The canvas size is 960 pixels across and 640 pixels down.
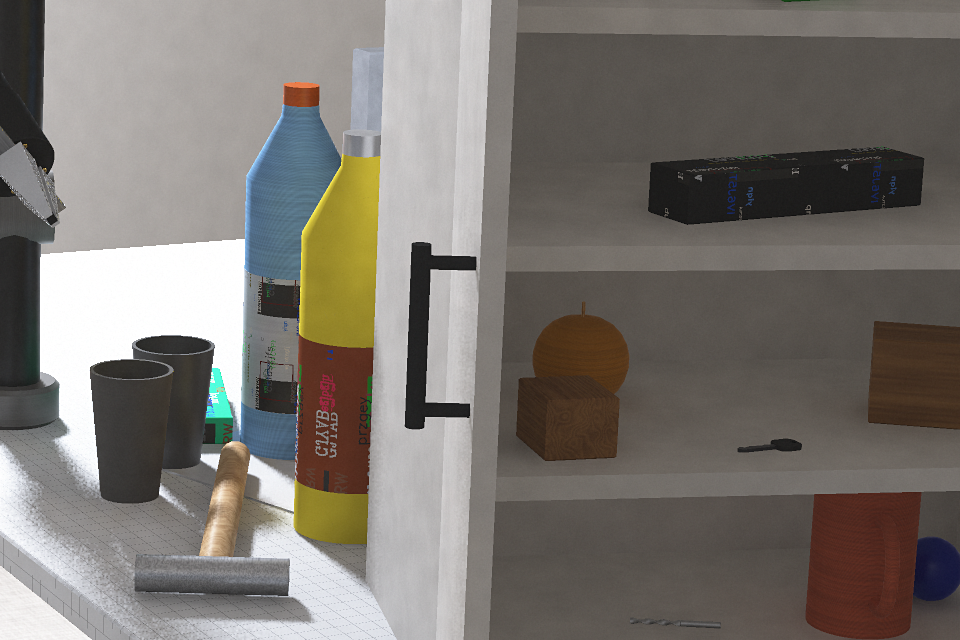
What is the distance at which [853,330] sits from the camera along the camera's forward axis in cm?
212.8

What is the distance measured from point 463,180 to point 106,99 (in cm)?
434.8

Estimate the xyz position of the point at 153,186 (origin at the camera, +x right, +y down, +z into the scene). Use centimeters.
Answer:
(-70.1, -28.7, 609.4)

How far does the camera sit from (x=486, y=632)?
61.70 inches

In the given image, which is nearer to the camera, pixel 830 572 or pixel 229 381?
pixel 830 572

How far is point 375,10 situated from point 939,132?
15.122 ft

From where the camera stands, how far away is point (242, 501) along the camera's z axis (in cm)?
221.8

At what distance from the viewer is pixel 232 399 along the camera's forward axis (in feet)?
8.428

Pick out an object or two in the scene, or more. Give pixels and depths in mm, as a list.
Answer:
- box (784, 184): 1879 mm
- block (567, 418): 1827 mm

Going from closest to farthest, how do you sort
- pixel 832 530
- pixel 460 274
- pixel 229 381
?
pixel 460 274, pixel 832 530, pixel 229 381

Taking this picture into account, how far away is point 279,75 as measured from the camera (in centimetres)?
638.5

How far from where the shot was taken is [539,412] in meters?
1.835

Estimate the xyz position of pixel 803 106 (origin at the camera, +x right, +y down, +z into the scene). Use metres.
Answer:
(0.237, -0.156, 2.077)

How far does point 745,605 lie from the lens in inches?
79.79

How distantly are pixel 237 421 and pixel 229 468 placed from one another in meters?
0.238

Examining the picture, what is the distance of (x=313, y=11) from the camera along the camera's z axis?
6.447m

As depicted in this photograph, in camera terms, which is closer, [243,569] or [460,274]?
[460,274]

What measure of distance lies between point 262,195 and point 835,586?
0.635 m
